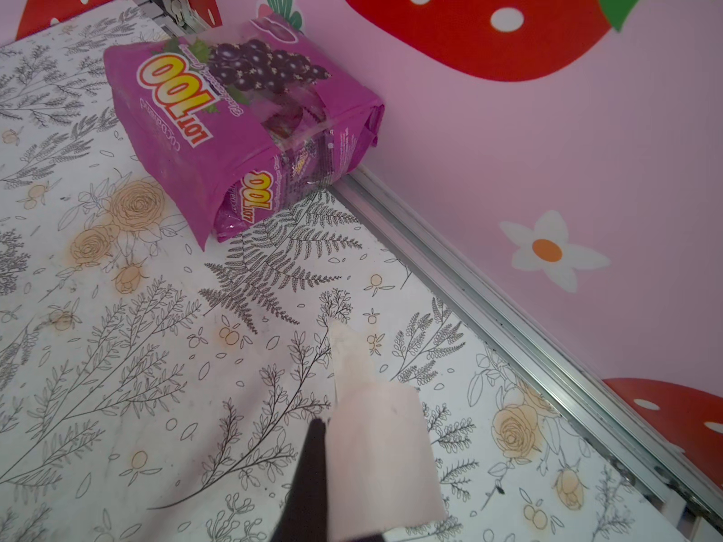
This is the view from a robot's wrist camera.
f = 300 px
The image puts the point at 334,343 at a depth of 0.204 m.
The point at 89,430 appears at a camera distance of 0.163 m.
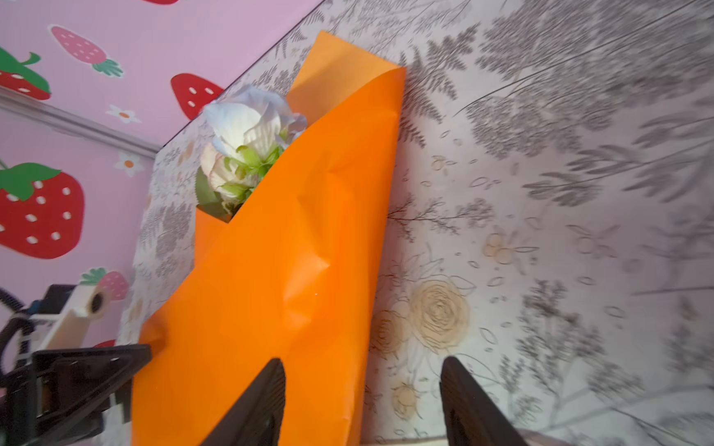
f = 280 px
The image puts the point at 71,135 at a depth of 0.638 m.
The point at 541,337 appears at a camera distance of 0.138 m.
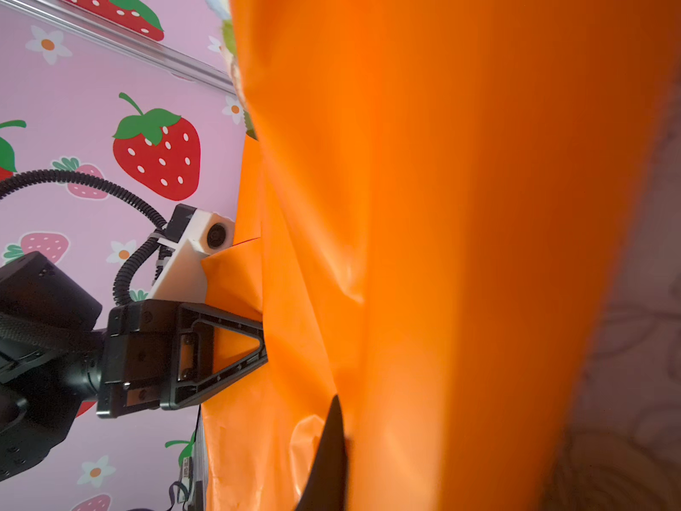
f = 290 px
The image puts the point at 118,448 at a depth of 0.661 m.
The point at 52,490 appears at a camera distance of 0.616 m.
